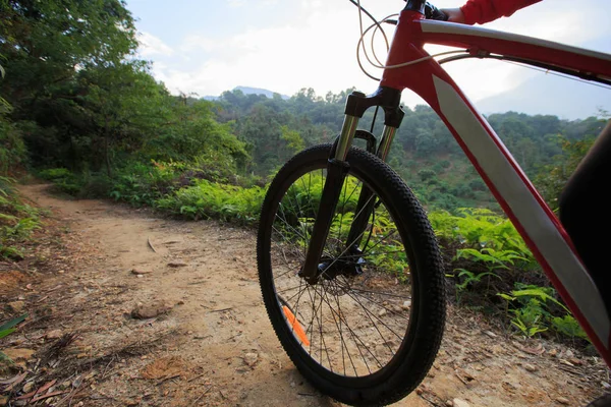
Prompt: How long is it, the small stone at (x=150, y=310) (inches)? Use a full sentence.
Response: In the real world, the longest dimension of the small stone at (x=150, y=310) is about 4.7 inches.

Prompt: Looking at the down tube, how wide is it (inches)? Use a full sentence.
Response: Side to side, the width of the down tube is about 2.3 inches.

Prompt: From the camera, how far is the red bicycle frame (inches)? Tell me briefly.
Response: The red bicycle frame sits 22.4 inches from the camera.

